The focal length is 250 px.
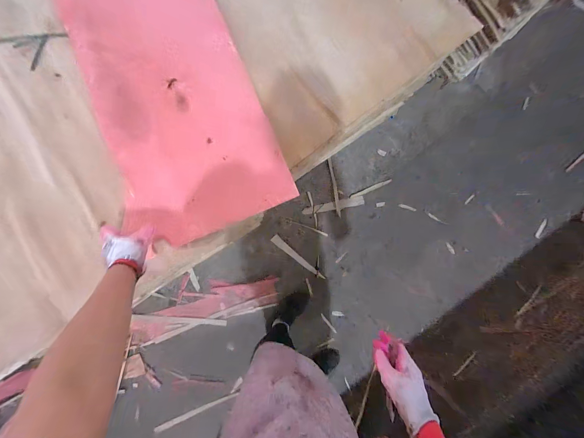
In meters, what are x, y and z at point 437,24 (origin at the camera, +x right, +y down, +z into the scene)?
(0.455, -0.608, 0.774)

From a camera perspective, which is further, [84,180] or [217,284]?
[217,284]

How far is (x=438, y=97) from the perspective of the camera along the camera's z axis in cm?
141.5

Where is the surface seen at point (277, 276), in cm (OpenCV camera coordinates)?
(-7.8, 30.4, 131.9)

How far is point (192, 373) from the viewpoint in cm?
130.4

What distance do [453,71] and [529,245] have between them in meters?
0.996

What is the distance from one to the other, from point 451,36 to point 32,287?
1415 mm

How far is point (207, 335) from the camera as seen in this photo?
1.322m

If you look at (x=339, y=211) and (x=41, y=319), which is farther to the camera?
(x=339, y=211)

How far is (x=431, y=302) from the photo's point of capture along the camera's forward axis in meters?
1.415

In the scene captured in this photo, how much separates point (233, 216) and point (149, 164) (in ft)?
0.893

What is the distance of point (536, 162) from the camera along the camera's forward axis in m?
1.349

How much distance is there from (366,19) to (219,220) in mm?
844

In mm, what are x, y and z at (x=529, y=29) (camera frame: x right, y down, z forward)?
(1550, -1234, 1616)

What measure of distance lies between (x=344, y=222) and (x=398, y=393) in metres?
0.948

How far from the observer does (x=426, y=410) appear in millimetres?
419

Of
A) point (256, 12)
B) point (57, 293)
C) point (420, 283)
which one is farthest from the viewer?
point (420, 283)

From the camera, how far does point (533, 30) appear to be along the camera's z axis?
5.240 feet

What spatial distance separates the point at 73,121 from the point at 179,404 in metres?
1.377

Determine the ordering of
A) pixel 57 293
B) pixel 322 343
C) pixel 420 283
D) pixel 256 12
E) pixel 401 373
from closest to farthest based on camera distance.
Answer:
pixel 401 373 → pixel 57 293 → pixel 256 12 → pixel 322 343 → pixel 420 283

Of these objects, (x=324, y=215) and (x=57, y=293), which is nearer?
(x=57, y=293)

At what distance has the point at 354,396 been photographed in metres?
1.237

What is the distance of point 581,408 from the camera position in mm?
646
